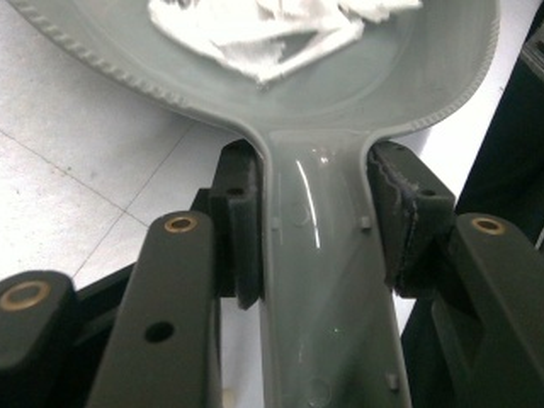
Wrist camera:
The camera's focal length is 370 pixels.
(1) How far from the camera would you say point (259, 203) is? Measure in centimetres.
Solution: Its depth is about 9 cm.
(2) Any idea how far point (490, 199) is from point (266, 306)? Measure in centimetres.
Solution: I get 27 cm.
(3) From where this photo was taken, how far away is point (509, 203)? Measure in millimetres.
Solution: I'd estimate 292 mm.
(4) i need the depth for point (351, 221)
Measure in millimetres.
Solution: That's 94 mm.
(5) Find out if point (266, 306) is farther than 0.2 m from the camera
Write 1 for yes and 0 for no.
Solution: 0
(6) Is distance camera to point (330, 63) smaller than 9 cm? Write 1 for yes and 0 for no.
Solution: 0
